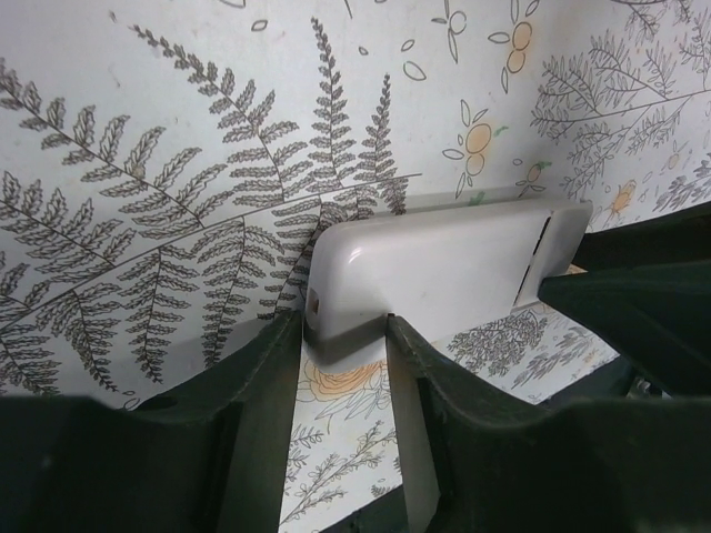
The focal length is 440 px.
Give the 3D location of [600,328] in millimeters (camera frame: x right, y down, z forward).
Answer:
(109, 25, 185)

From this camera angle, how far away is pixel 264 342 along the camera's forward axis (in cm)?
11.1

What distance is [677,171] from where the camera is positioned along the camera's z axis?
263mm

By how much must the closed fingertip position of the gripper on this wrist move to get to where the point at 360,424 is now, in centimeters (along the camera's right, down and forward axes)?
(0.8, 5.4, 5.3)

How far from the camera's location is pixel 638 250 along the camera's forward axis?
19.1 centimetres

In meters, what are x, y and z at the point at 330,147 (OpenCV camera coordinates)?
(-0.005, -0.037, 0.130)

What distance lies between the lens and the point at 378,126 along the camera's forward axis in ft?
0.446

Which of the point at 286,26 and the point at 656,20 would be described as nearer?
the point at 286,26

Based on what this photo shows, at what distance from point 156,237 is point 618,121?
8.30 inches

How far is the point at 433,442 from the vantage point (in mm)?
67

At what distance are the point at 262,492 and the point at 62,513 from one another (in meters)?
0.059

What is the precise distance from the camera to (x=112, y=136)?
0.099 m

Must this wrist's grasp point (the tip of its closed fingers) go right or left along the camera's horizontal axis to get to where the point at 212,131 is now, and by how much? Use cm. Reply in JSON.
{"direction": "left", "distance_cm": 3.3}

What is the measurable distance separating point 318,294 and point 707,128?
0.274 m

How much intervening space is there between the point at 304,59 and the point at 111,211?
63mm

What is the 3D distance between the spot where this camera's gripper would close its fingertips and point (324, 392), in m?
0.044

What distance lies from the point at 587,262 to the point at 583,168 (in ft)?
0.149

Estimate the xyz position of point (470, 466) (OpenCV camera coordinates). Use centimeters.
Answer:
(1.5, 2.4, 5.3)

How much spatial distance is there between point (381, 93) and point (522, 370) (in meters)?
0.207

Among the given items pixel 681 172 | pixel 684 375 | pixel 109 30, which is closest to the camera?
pixel 109 30

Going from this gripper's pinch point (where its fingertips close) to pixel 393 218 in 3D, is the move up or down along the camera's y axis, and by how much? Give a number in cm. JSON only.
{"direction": "up", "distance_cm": 3.5}

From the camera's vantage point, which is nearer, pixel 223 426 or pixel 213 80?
pixel 223 426

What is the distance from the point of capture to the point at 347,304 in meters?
0.136

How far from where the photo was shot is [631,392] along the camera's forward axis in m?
0.421

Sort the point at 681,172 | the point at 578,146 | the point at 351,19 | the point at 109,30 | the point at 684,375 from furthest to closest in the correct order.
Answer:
the point at 681,172 → the point at 578,146 → the point at 684,375 → the point at 351,19 → the point at 109,30

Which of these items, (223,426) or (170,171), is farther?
(170,171)

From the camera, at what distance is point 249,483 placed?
7.4 cm
